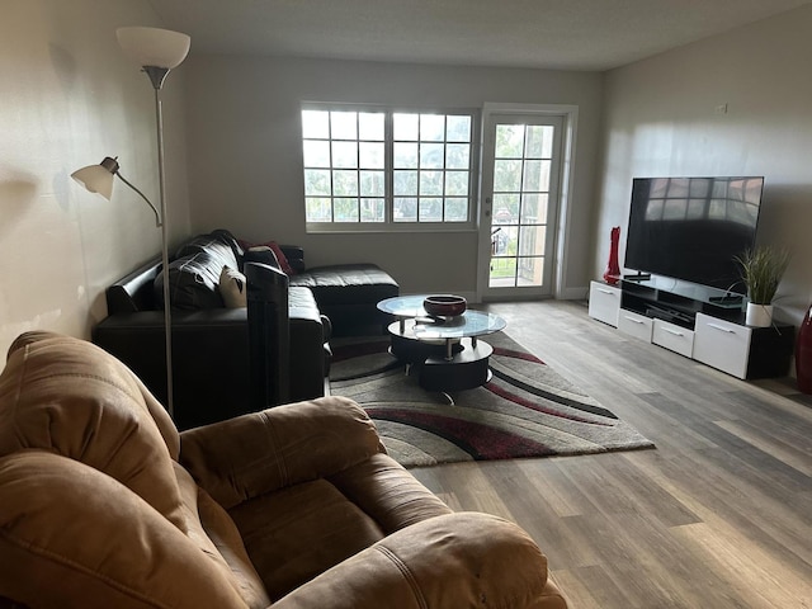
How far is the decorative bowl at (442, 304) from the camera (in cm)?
349.8
